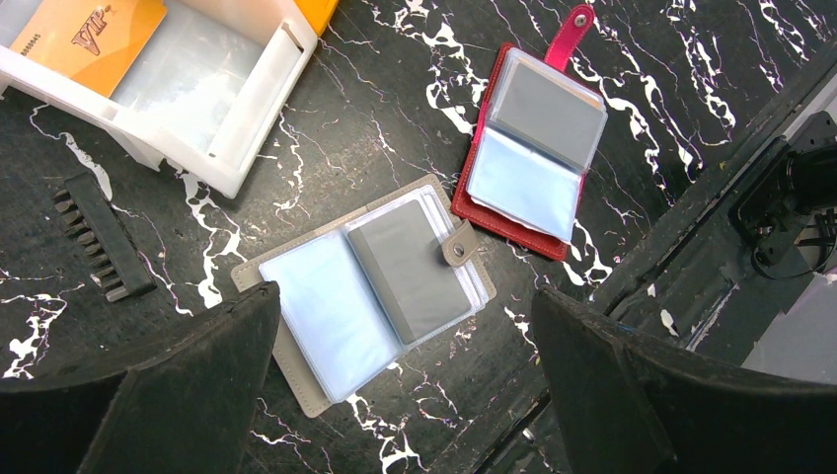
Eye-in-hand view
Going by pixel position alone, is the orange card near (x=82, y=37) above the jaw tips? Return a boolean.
True.
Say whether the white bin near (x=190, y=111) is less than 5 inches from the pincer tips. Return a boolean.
False
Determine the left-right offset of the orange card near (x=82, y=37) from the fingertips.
Best guess: 7.8 inches left.
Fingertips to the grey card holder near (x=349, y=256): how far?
Something like 5.5 inches.
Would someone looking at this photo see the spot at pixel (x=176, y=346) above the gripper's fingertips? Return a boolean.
False.
